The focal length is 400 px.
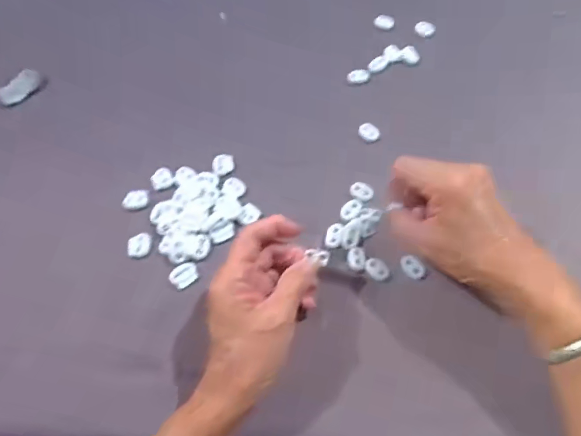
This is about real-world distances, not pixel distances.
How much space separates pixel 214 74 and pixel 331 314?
1.04m

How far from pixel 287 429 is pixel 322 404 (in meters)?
0.03

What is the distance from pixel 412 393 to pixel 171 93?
1.00 metres

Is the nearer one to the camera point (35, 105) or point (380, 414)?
point (380, 414)

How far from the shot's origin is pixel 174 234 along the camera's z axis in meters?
0.37

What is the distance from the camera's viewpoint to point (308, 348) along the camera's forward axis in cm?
32.1

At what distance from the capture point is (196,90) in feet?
3.81

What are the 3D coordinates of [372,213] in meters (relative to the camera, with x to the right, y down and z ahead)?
(0.078, -0.004, 0.364)

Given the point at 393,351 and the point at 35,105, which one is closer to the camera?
the point at 393,351

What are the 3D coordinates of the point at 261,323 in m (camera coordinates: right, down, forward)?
(-0.018, 0.069, 0.264)

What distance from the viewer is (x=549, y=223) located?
0.60 m

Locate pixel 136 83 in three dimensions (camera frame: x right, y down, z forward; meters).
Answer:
(-0.350, -0.313, 0.977)

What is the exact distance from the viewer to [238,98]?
1.29 metres

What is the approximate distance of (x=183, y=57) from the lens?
1.12 meters

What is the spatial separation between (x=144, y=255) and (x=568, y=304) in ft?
1.12

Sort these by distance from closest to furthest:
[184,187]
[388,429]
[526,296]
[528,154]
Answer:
1. [526,296]
2. [388,429]
3. [184,187]
4. [528,154]

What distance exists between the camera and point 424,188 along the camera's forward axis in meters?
0.28

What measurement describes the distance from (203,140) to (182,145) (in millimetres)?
93

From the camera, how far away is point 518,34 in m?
0.60

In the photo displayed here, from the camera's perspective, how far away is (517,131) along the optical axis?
0.63 metres

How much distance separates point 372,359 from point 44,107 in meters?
0.65

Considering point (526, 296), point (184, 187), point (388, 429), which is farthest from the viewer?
point (184, 187)

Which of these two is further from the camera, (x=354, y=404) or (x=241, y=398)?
(x=354, y=404)
